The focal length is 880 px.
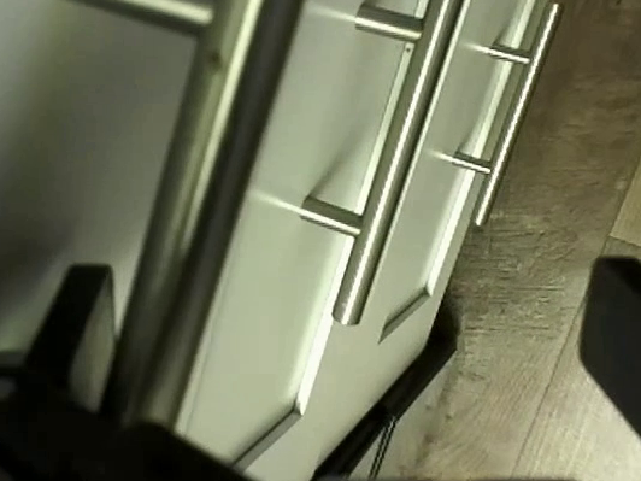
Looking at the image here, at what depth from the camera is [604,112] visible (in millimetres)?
852

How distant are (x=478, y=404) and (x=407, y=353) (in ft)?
0.771

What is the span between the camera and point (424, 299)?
2.305ft

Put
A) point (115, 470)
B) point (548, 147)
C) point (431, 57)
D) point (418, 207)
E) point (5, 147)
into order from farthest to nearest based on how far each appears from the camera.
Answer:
point (548, 147) → point (418, 207) → point (431, 57) → point (5, 147) → point (115, 470)

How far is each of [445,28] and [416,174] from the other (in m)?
0.207

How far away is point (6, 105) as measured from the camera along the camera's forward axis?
0.128 m

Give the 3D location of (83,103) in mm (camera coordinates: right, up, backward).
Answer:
(-41, 24, -148)

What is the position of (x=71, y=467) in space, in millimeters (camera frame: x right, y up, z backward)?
(-27, -24, -92)

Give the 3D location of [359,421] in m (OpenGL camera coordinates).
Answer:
(0.025, -0.122, -0.614)

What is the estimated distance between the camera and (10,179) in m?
0.135

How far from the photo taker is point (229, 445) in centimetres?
36.0

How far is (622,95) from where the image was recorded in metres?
0.846

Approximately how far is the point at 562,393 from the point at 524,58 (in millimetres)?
392

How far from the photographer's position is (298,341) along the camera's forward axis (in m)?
0.411

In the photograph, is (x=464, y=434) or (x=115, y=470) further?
(x=464, y=434)

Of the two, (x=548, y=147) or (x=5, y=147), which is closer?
(x=5, y=147)

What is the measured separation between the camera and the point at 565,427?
89.6cm

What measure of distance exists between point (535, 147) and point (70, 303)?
0.781m

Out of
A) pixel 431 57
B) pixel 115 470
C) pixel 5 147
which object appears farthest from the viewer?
pixel 431 57

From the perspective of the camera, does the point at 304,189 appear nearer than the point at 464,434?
Yes

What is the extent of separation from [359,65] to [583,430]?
64.0 cm

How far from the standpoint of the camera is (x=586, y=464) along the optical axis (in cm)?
89.5

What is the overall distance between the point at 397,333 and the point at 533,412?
0.326m
